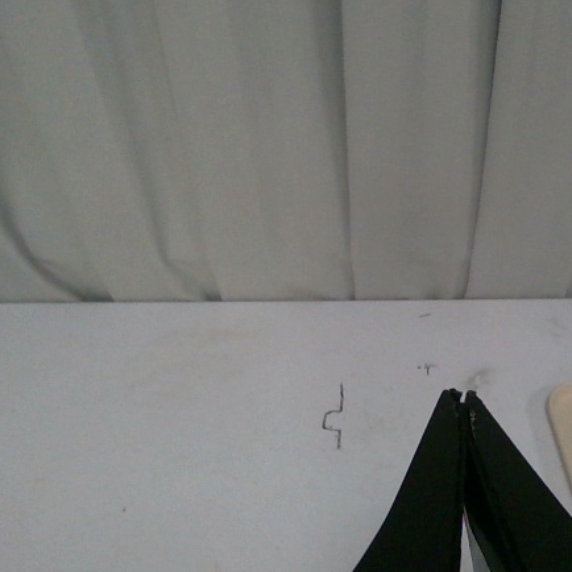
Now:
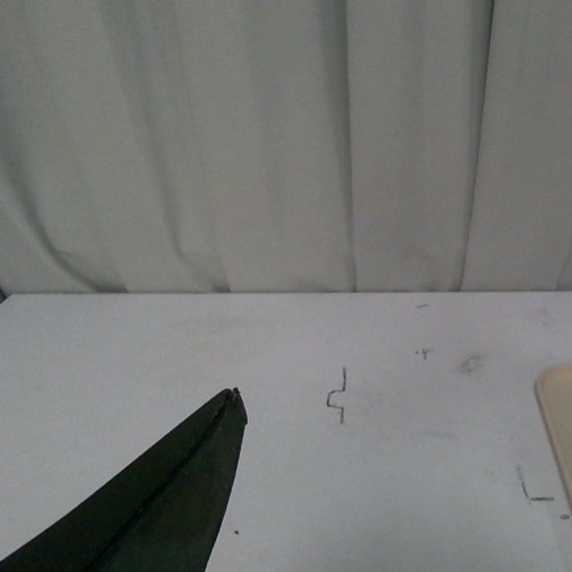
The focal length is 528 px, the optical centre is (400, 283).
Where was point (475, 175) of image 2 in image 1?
[481, 178]
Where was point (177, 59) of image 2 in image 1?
[158, 54]
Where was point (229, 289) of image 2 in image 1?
[221, 297]
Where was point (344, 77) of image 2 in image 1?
[340, 72]
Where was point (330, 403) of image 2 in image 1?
[326, 426]
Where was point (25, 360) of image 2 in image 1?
[0, 377]
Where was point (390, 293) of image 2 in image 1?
[391, 301]
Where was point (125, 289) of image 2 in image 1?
[110, 297]
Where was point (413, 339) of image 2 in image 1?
[415, 352]
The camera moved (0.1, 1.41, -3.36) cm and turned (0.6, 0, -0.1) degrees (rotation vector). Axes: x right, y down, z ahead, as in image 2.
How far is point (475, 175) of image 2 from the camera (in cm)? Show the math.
Match in image 1: (481, 178)
Lens distortion: small
With the camera's turn undone = (481, 178) rotated by (-0.6, 0, 0.1) degrees = (481, 184)
Shift in y = 184 - 175 = 9 px, too small to triangulate
Estimated depth ≈ 49.7 cm
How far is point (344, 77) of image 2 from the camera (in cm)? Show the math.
Match in image 1: (340, 72)
Lens distortion: small
With the camera's turn undone = (340, 72) rotated by (-0.6, 0, 0.1) degrees = (341, 78)
Shift in x = 341 - 344 = -3 px, too small to triangulate
Estimated depth ≈ 44.7 cm
